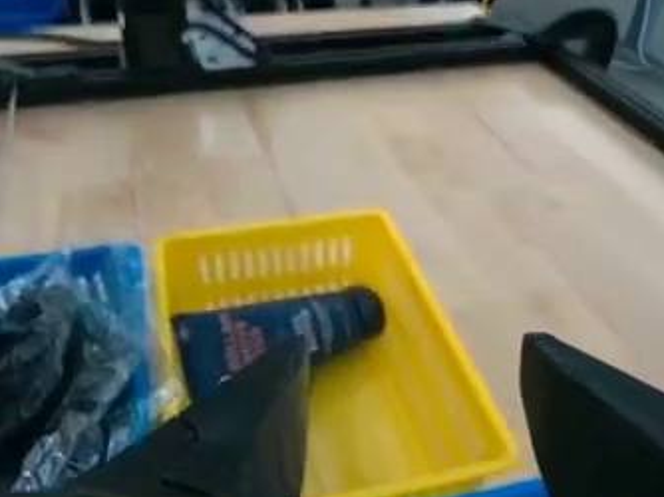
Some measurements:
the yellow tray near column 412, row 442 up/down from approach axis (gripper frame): down: 120 millimeters
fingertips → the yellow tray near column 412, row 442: 180 millimeters
